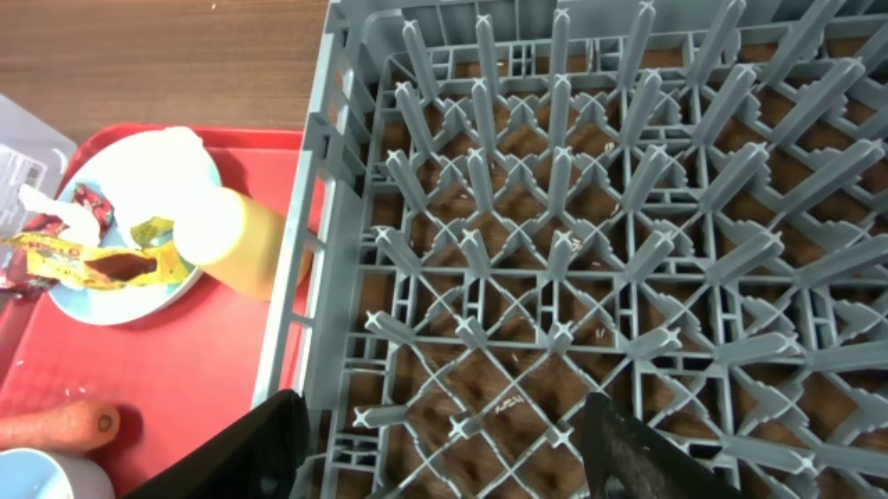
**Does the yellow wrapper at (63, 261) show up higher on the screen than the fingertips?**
Yep

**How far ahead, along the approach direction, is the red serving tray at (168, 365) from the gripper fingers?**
Approximately 0.223 m

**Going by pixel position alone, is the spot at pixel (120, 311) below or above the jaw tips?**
Above

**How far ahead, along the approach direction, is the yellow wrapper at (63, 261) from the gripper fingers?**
Approximately 0.228 m

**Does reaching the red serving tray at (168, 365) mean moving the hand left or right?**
Left

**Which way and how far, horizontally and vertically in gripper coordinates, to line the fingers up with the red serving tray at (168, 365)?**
0.226 m to the left, 0.171 m down

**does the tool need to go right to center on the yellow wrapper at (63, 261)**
Nope

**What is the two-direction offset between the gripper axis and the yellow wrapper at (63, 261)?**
0.287 m to the left, 0.078 m down

